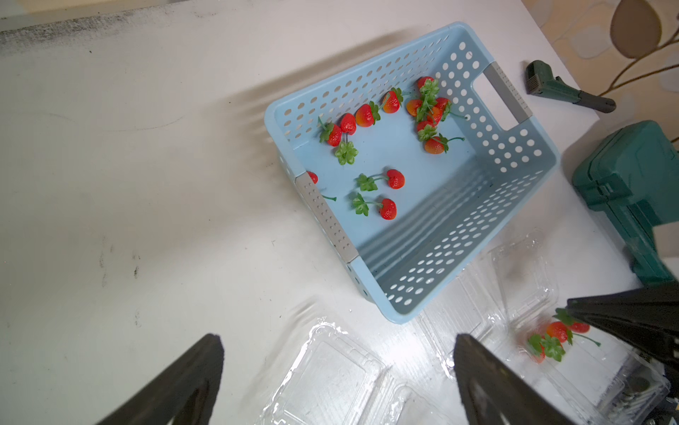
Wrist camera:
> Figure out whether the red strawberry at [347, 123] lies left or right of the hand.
right
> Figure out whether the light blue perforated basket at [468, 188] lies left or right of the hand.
right
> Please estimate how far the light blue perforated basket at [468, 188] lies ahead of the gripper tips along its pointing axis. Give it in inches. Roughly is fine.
10 inches
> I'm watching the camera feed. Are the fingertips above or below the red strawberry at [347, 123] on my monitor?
below
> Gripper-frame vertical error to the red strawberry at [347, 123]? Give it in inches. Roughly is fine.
up by 2 inches
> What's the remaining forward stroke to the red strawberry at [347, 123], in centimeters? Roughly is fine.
25 centimeters
